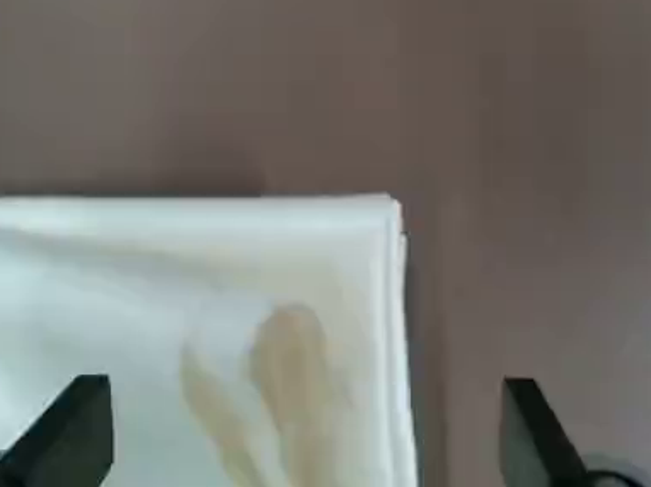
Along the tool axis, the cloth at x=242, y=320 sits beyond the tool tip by 12.1 centimetres.
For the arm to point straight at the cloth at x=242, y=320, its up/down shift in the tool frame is 2.8 centimetres down.
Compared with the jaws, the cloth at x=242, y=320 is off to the left.
